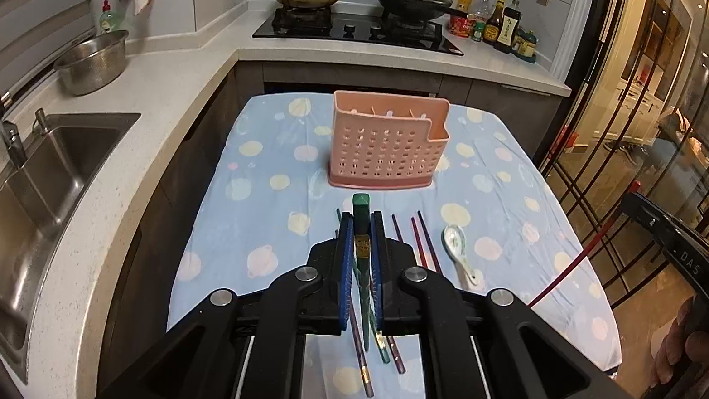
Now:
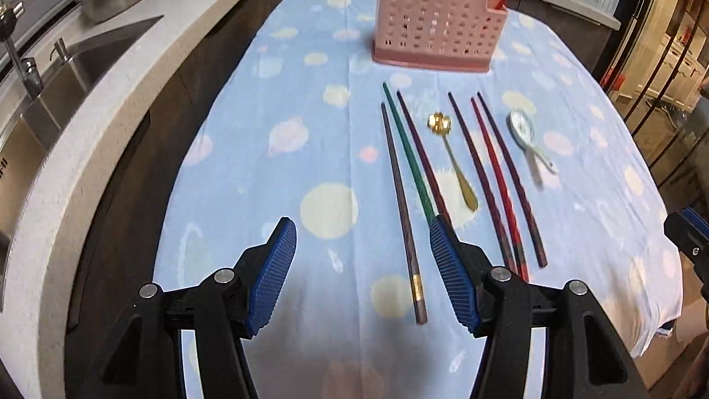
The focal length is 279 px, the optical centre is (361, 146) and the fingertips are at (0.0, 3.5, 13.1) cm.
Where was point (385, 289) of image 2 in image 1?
[343, 376]
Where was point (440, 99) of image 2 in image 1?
[384, 222]
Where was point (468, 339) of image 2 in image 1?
out of view
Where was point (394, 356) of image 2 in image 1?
out of view
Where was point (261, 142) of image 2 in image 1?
[240, 264]
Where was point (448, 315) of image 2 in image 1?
[389, 391]
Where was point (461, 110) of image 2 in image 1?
[401, 231]
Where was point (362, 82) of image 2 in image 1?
[319, 208]
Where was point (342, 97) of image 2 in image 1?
[303, 225]
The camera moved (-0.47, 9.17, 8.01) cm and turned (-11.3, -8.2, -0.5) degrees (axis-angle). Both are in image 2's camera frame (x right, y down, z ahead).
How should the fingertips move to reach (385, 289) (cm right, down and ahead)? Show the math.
Same point in image 1: (343, 376)
Lens distortion: too large to triangulate
Depth by eye: about 19.5 cm
Right of the camera: about 1.9 cm
Down from the camera: about 11.0 cm
Offset = (right, down, depth) - fingertips = (1.9, 11.0, 19.5) - (0.0, 3.5, 13.1) = (1.9, 7.5, 6.4) cm
If I closed now, would that point be between the fingertips? no
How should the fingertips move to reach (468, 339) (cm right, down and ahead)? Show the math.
Same point in image 1: out of view, so can't triangulate
Depth by eye: about 16.6 cm
Right of the camera: about 8.2 cm
Down from the camera: about 14.8 cm
Offset = (right, down, depth) - fingertips = (8.2, 14.8, 16.6) - (0.0, 3.5, 13.1) = (8.2, 11.3, 3.5) cm
If I closed now, would that point be between the fingertips? no
